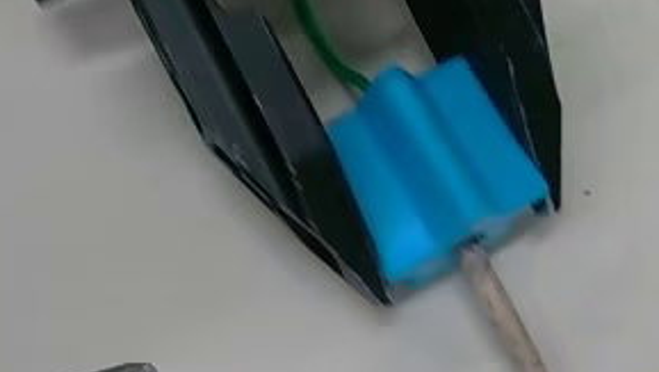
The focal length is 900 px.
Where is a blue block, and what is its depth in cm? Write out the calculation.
Location: (441, 176)
Edge pixels: (376, 81), (471, 240)
Size in pixels = sqrt((471 - 376)^2 + (240 - 81)^2) = 185 px
True size: about 3.1 cm
Depth = focal length * true size / size in pixels = 900 * 3.1 / 185 = 15.1 cm
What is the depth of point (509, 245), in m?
0.168
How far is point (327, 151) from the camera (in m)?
0.145
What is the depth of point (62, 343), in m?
0.158
